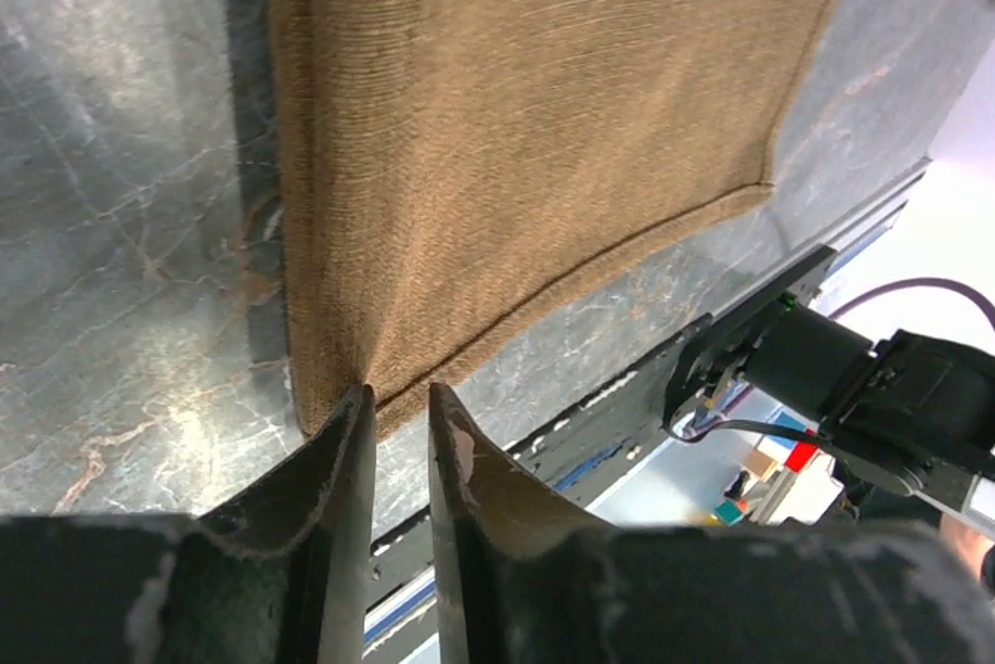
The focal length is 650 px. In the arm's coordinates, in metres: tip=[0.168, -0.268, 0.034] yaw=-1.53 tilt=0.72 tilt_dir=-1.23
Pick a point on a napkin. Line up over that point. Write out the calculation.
Napkin: pixel (539, 137)
Spot straight below the gripper: (352, 358)
Offset right in the picture ≈ 0.067 m
Offset up in the picture ≈ 0.038 m
Picture right, in the arm's axes = (cos(yaw), sin(yaw)) = (cos(-1.53), sin(-1.53)) = (0.041, -0.999)
Picture up, in the arm's axes = (-sin(yaw), cos(yaw)) = (0.999, 0.041)
Move = offset right * picture right + offset up * picture up = 0.067 * (0.041, -0.999) + 0.038 * (0.999, 0.041) = (0.041, -0.065) m
Goal = tip + move = (0.168, -0.268) + (0.041, -0.065) = (0.209, -0.333) m
Length of the move = sqrt(0.041^2 + (-0.065)^2) = 0.077 m
Lined up to begin with (within 0.02 m)? 0.077 >= 0.02, so no
